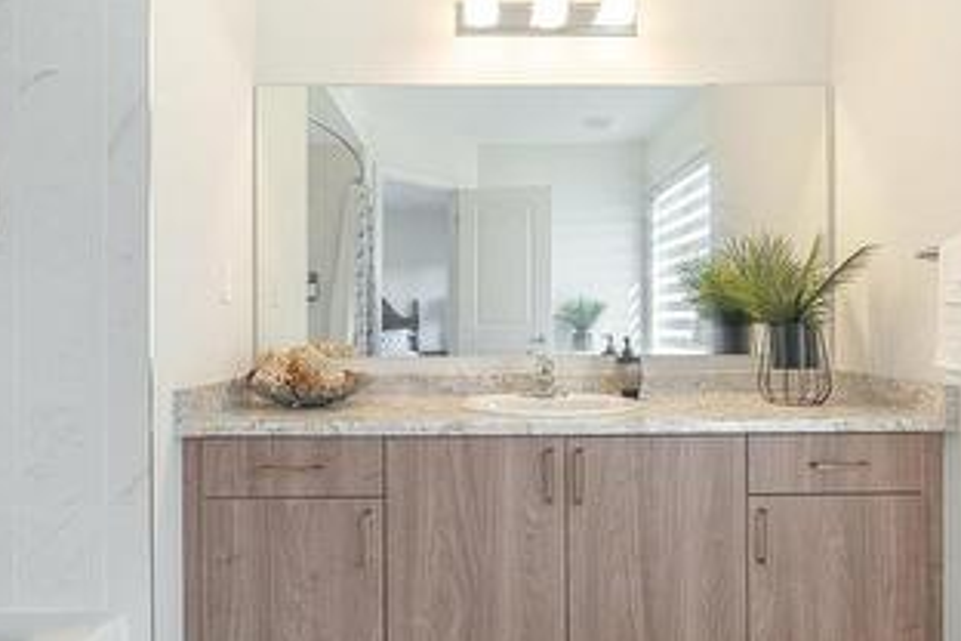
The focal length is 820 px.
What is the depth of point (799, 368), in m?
2.363
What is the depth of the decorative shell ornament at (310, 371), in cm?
229.7
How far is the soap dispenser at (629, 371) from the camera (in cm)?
258.2
